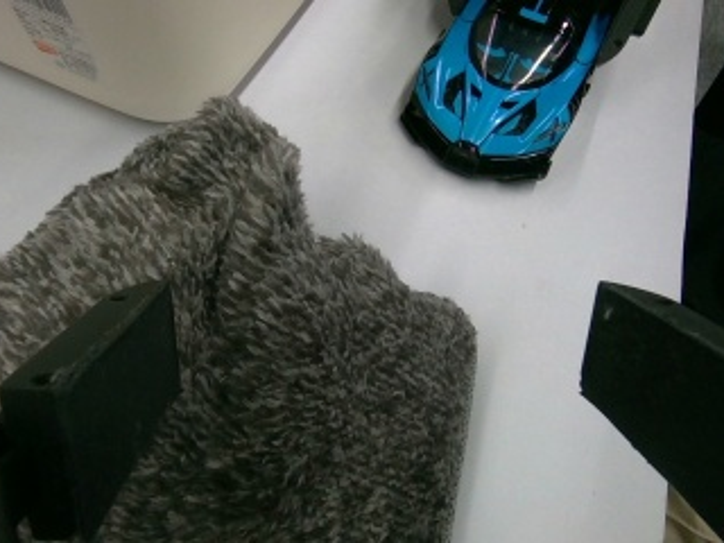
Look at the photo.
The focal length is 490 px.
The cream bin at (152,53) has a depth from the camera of 16 cm.
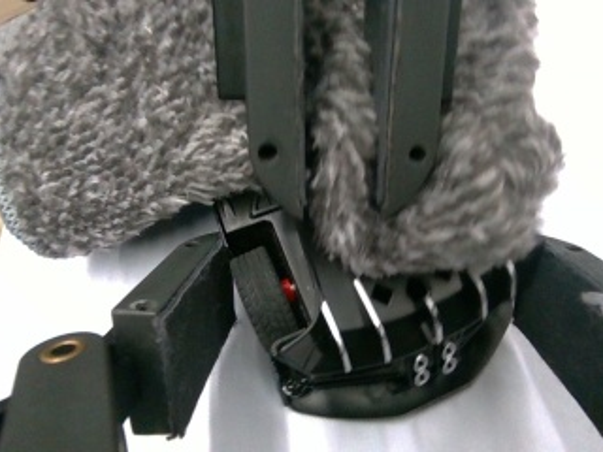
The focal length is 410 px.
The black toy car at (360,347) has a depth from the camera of 8 cm.
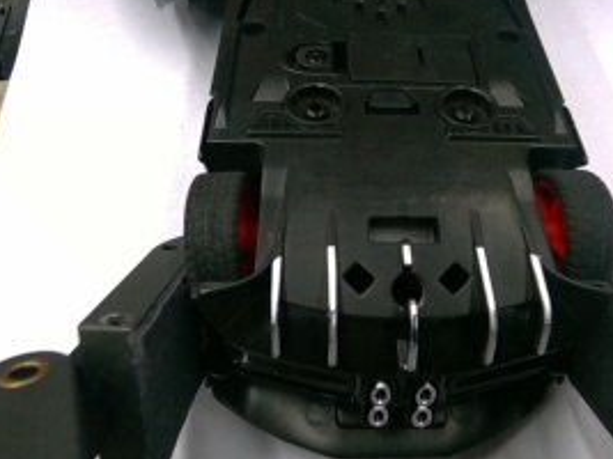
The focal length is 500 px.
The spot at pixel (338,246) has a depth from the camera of 7 cm.
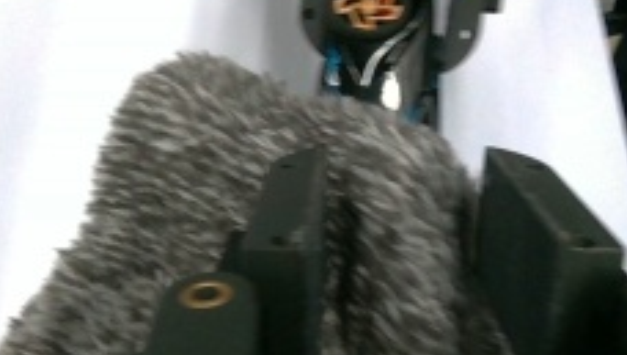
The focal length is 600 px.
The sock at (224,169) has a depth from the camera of 14 cm.
